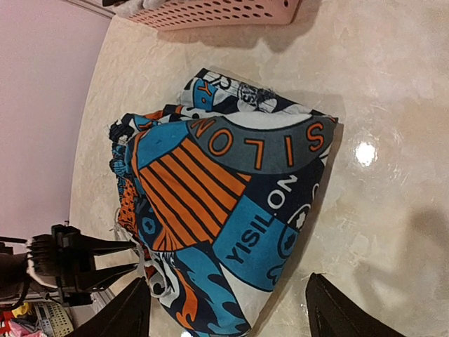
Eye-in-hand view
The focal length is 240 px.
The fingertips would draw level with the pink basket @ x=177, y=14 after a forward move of 10 inches.
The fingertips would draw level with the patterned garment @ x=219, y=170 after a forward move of 4 inches.
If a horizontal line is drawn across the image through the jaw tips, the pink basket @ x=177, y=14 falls above it.
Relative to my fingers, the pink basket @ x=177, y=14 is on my left.
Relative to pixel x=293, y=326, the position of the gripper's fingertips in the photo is higher.
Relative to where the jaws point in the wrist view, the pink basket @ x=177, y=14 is 6 inches up.
